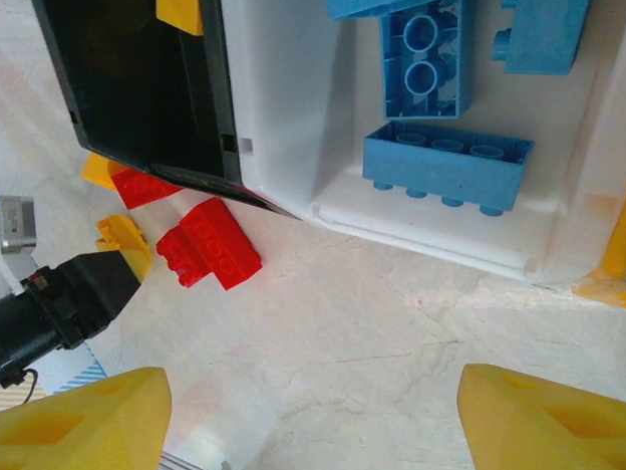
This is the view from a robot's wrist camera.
Q: How far apart, point to point, are the white bin at (291, 115) and the surface at (454, 407)? Report lengths in m. Leave out the unit.
A: 0.216
Q: So how far away from us is the white bin at (291, 115) in this picture? Report lengths in m. Leave out the unit.
A: 0.163
Q: Check if the surface at (511, 94) is closer to camera than the surface at (96, 39). Yes or no?
A: yes
